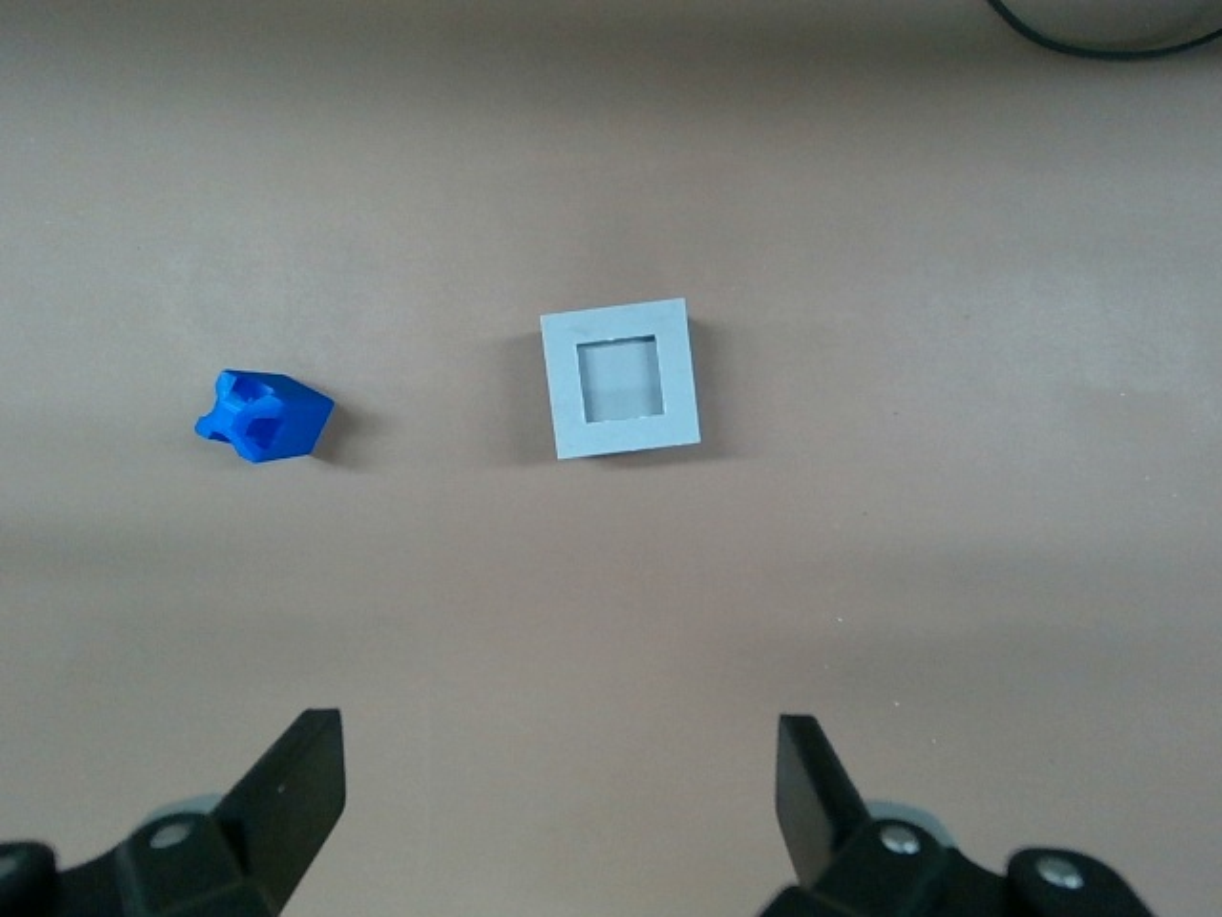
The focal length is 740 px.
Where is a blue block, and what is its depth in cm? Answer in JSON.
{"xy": [621, 383], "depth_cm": 47.0}
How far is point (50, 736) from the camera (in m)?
0.558
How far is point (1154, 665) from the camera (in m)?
0.555
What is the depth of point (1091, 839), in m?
0.565
